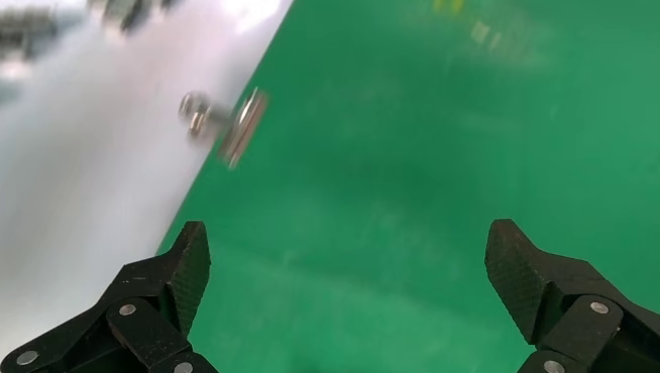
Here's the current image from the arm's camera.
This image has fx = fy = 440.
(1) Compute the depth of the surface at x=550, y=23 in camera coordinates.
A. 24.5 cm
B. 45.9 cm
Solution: B
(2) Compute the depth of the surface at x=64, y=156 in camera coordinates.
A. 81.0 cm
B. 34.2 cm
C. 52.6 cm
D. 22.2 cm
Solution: B
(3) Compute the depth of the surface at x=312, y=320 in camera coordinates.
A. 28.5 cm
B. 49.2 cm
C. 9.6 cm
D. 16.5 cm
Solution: A
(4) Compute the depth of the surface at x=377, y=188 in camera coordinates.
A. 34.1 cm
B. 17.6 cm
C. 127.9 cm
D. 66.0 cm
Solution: A
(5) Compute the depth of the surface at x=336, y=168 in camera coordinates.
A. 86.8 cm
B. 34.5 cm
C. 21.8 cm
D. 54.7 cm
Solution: B
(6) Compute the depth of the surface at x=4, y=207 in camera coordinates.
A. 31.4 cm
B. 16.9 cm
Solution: A
